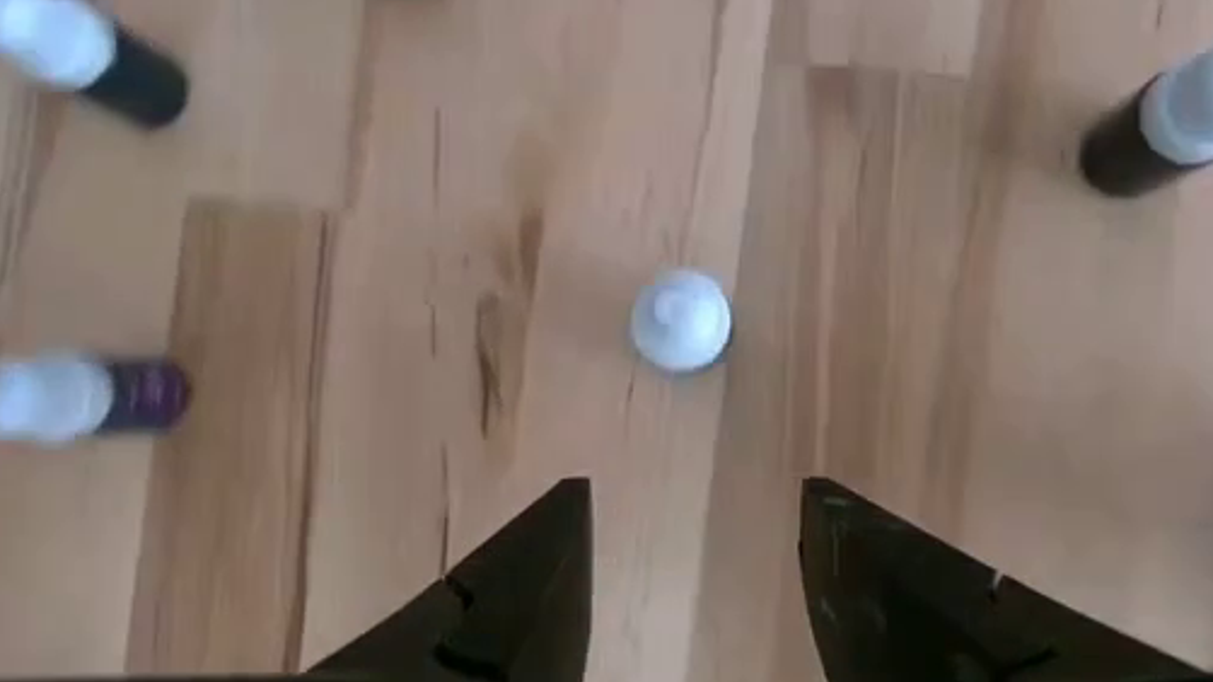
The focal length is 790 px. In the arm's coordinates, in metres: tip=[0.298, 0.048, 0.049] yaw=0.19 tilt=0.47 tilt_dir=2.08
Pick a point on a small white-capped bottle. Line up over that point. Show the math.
Small white-capped bottle: pixel (54, 397)
Where the gripper would land: (715, 486)
Error right in the image ≈ -0.124 m
Error up in the image ≈ 0.017 m
Image right, in the arm's axes = (cos(yaw), sin(yaw)) = (cos(0.19), sin(0.19)) = (0.982, 0.189)
Image up, in the arm's axes = (-sin(yaw), cos(yaw)) = (-0.189, 0.982)
Move = error right × image right + error up × image up = -0.124 × (0.982, 0.189) + 0.017 × (-0.189, 0.982) = (-0.125, -0.007) m
Goal = tip + move = (0.298, 0.048) + (-0.125, -0.007) = (0.173, 0.041) m
Distance to move = √((-0.125)² + (-0.007)²) = 0.125 m
Already lined up (within 0.02 m)? 0.125 ≥ 0.02, so no
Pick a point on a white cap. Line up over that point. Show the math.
White cap: pixel (682, 322)
Where the gripper would land: (715, 486)
Error right in the image ≈ -0.004 m
Error up in the image ≈ 0.029 m
Image right, in the arm's axes = (cos(yaw), sin(yaw)) = (cos(0.19), sin(0.19)) = (0.982, 0.189)
Image up, in the arm's axes = (-sin(yaw), cos(yaw)) = (-0.189, 0.982)
Move = error right × image right + error up × image up = -0.004 × (0.982, 0.189) + 0.029 × (-0.189, 0.982) = (-0.009, 0.028) m
Goal = tip + move = (0.298, 0.048) + (-0.009, 0.028) = (0.289, 0.076) m
Distance to move = √((-0.009)² + 0.028²) = 0.029 m
Already lined up (within 0.02 m)? 0.029 ≥ 0.02, so no
